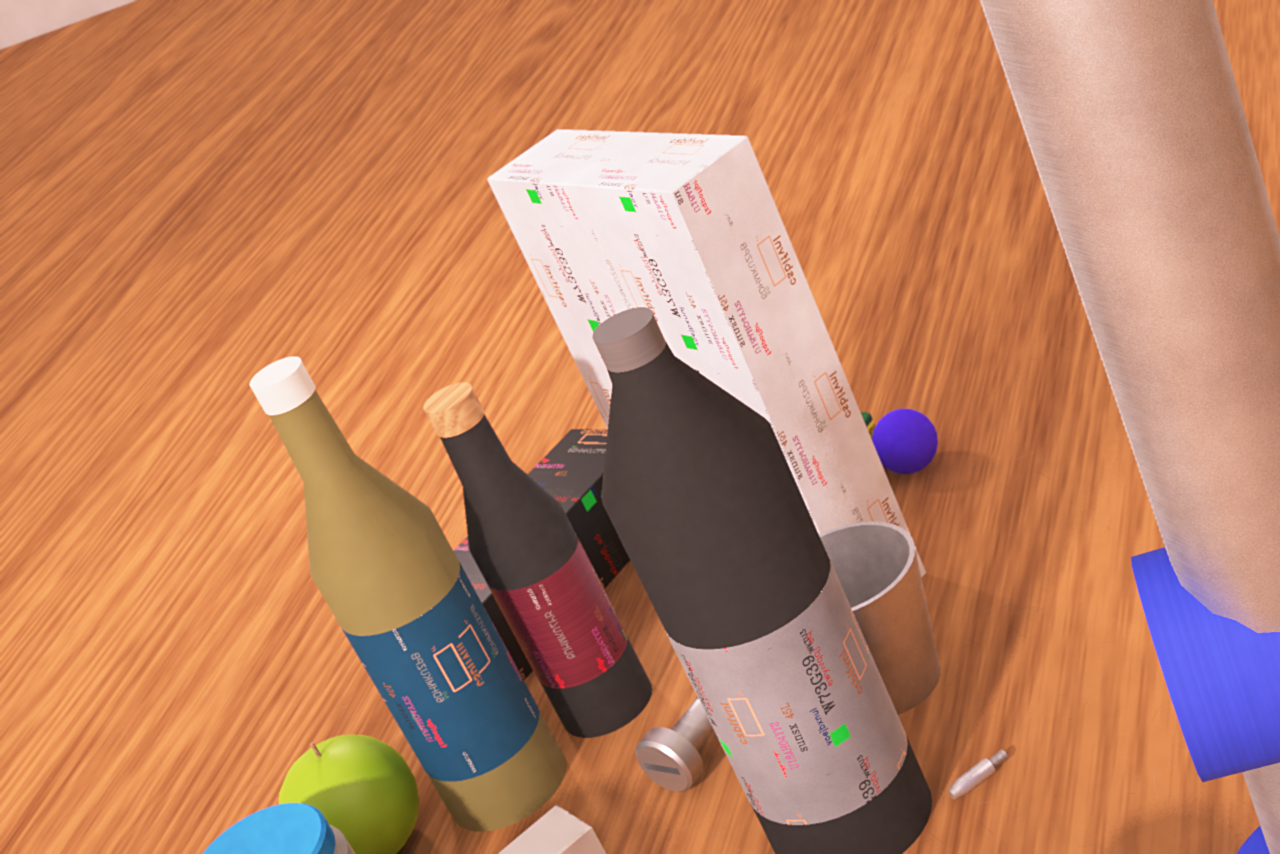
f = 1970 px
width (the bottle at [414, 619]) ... 7.4 cm
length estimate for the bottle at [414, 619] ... 30.7 cm
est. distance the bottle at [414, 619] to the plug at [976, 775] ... 31.4 cm
